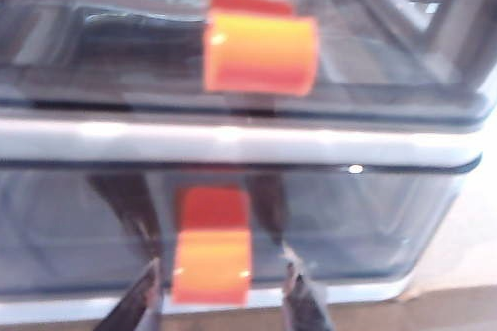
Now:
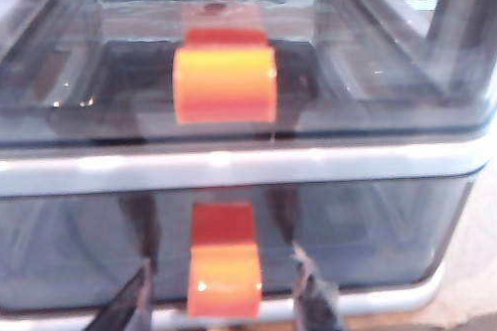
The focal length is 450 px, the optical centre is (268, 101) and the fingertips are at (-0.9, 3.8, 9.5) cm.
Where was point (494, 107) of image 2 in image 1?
[493, 103]
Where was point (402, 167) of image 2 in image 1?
[403, 154]
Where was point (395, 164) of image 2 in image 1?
[398, 151]
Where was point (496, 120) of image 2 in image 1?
[491, 117]
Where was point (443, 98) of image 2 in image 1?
[443, 90]
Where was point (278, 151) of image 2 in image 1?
[287, 131]
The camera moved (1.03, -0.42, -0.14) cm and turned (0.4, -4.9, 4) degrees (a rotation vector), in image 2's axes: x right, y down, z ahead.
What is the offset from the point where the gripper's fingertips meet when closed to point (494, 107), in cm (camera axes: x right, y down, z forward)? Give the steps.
In image 1: (493, 103)
Lens distortion: small
With the camera's turn undone = (493, 103) rotated by (-0.4, 4.9, -4) degrees = (543, 88)
Shift in x = 543 − 494 = 49 px
Pixels from centre = 543 − 268 = 275 px
Depth = (focal length × move right − pixels from centre × move ahead) / shift = (450 × 1.03 − 275 × (-0.14)) / 49 = (463.5 − (-38.5)) / 49 = 502 / 49 = 10.2 cm
Right of the camera = (x − centre x) × depth / focal length = (494 − 268) × 10.2 / 450 = 5.1 cm
Down from the camera = (y − centre y) × depth / focal length = (107 − 101) × 10.2 / 450 = 0.1 cm
Offset = (right, down, depth) − fingertips = (5.1, 0.1, 10.2) − (-0.9, 3.8, 9.5) = (6.0, -3.7, 0.7) cm
Is that point where the fingertips would close? no
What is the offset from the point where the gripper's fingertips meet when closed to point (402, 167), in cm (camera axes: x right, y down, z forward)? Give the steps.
In image 1: (403, 154)
Lens distortion: small
With the camera's turn undone = (403, 154) rotated by (-0.4, 4.9, -4) degrees = (450, 148)
Shift in x = 450 − 402 = 48 px
Pixels from centre = 450 − 268 = 182 px
Depth = (focal length × move right − pixels from centre × move ahead) / shift = (450 × 1.03 − 182 × (-0.14)) / 48 = (463.5 − (-25.48)) / 48 = 488.98 / 48 = 10.2 cm
Right of the camera = (x − centre x) × depth / focal length = (402 − 268) × 10.2 / 450 = 3.0 cm
Down from the camera = (y − centre y) × depth / focal length = (167 − 101) × 10.2 / 450 = 1.5 cm
Offset = (right, down, depth) − fingertips = (3.0, 1.5, 10.2) − (-0.9, 3.8, 9.5) = (3.9, -2.3, 0.7) cm
Is that point where the fingertips would close? no
